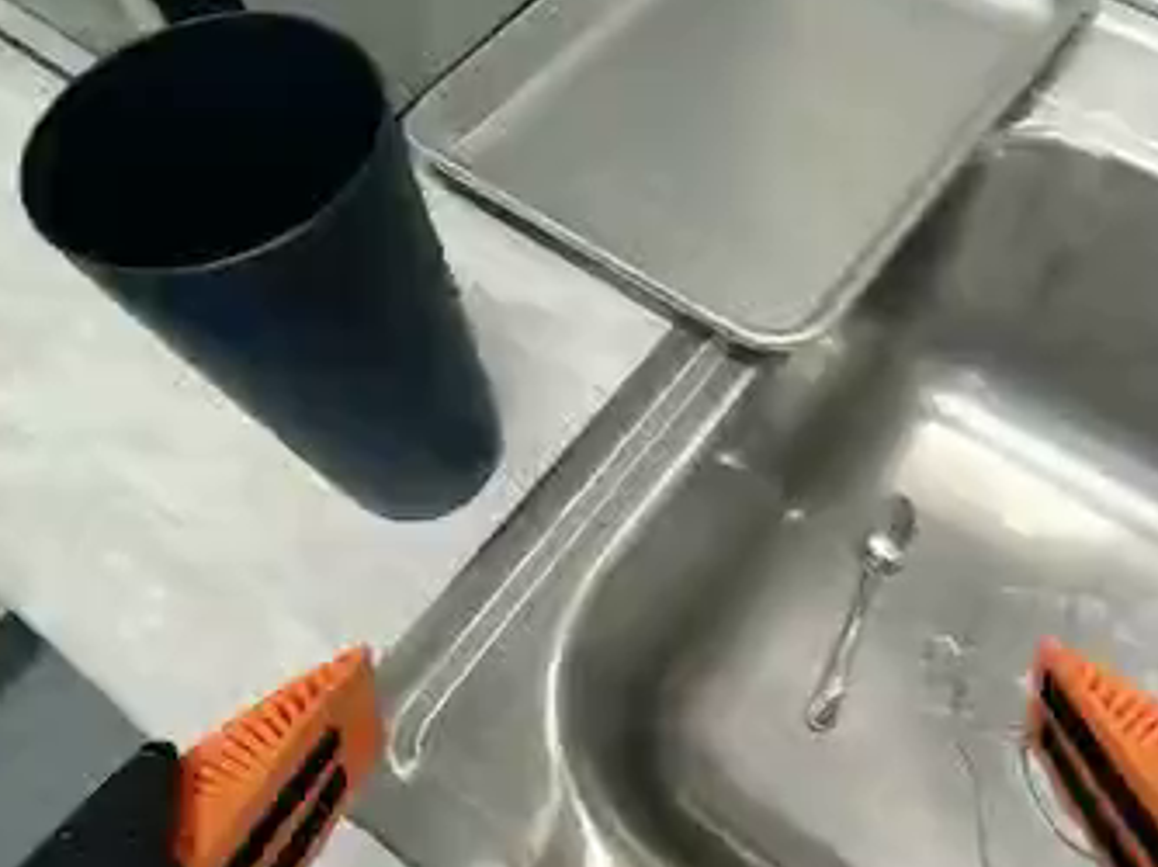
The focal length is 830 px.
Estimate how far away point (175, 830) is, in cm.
12.1
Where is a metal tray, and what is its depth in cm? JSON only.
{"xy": [740, 102], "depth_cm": 44.6}
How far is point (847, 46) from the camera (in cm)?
46.5
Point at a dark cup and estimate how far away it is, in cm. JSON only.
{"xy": [223, 171], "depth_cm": 25.3}
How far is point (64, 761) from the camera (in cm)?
112.1
